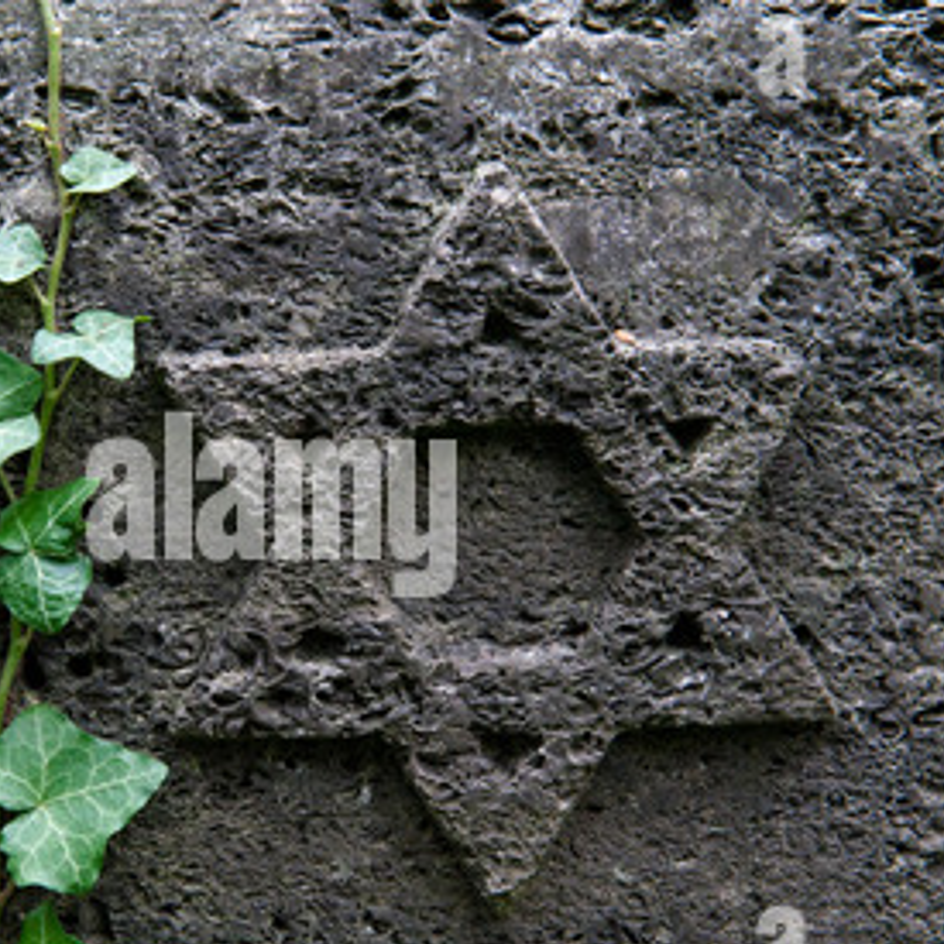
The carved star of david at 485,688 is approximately 15.9 centimeters in width.
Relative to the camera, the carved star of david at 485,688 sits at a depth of 35.4 centimeters.
